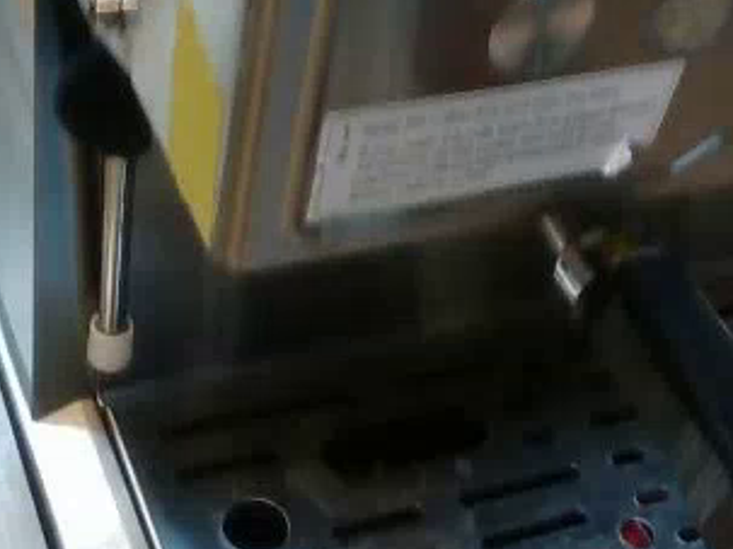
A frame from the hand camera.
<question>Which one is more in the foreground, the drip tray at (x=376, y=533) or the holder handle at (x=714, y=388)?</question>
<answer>holder handle</answer>
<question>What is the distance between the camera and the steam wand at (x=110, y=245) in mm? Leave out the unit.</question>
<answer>383</answer>
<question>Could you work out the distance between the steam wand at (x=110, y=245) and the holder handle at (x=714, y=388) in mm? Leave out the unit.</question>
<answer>167</answer>
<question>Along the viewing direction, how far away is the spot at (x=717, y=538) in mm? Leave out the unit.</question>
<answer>283</answer>
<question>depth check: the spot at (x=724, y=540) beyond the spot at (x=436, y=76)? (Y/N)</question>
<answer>Y</answer>
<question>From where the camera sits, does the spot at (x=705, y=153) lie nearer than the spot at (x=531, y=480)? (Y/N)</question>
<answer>Y</answer>
